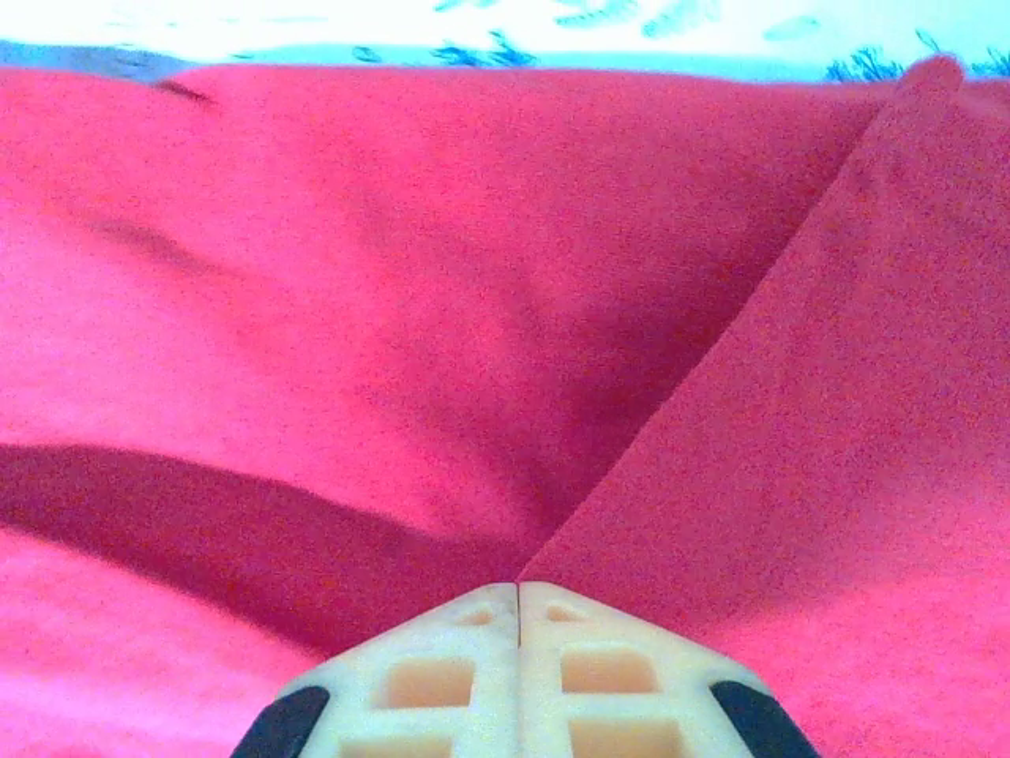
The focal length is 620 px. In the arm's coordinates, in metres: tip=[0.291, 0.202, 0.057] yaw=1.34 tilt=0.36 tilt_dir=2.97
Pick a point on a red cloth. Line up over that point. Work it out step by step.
Red cloth: pixel (370, 343)
Going straight down, the gripper lands at: (518, 559)
Error right in the image ≈ -0.027 m
Error up in the image ≈ 0.041 m
Image right, in the arm's axes = (cos(yaw), sin(yaw)) = (cos(1.34), sin(1.34)) = (0.229, 0.973)
Image up, in the arm's axes = (-sin(yaw), cos(yaw)) = (-0.973, 0.229)
Move = error right × image right + error up × image up = -0.027 × (0.229, 0.973) + 0.041 × (-0.973, 0.229) = (-0.046, -0.017) m
New position = tip + move = (0.291, 0.202) + (-0.046, -0.017) = (0.245, 0.185) m
Length of the move = √((-0.046)² + (-0.017)²) = 0.049 m
Lined up already (within 0.02 m)? 0.049 ≥ 0.02, so no
